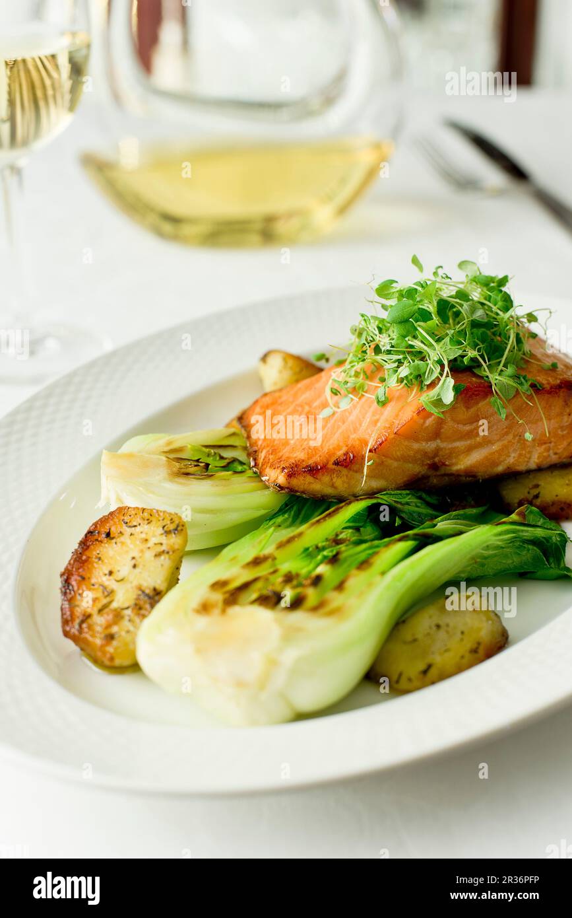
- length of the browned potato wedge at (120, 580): 47 mm
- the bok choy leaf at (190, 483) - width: 39 mm
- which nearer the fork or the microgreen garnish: the microgreen garnish
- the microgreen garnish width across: 68 mm
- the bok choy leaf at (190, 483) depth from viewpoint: 465 mm
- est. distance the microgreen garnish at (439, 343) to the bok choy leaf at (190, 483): 94 mm
